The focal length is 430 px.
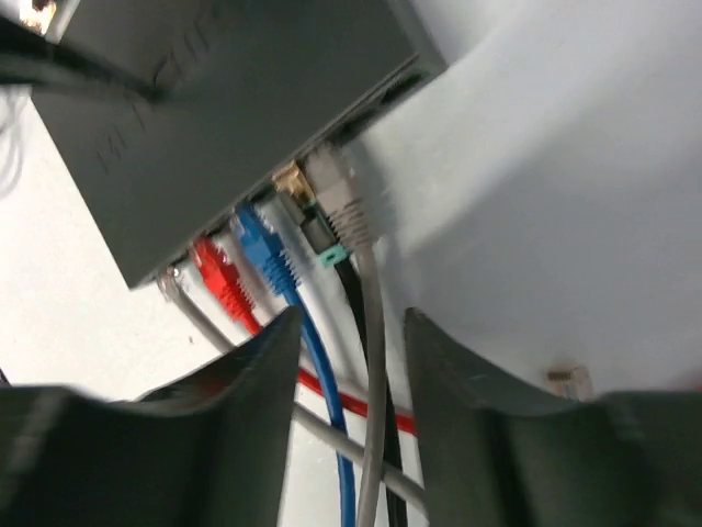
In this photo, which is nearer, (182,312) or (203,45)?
(203,45)

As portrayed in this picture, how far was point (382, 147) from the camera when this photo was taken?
0.476 feet

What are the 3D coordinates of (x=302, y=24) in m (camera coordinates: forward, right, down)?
(0.122, -0.015, -0.069)

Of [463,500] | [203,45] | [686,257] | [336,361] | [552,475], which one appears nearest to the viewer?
[552,475]

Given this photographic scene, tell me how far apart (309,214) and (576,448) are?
11.5 cm

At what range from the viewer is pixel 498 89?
4.89 inches

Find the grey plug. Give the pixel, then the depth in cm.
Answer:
(342, 214), 13.7 cm

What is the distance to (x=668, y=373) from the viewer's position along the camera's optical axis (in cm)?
11.9

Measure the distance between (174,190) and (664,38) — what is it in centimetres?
16.0

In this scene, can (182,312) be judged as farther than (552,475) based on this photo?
Yes

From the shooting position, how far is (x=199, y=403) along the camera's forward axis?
0.069 meters

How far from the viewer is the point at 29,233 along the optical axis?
0.283 m

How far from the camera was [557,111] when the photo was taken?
11.8 centimetres

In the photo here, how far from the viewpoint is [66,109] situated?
186mm

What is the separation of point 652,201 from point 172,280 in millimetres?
185

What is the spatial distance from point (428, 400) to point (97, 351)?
0.259 m

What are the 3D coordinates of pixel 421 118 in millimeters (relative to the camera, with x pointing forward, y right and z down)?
(137, 21, -47)

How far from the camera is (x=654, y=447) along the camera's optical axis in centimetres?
3.2
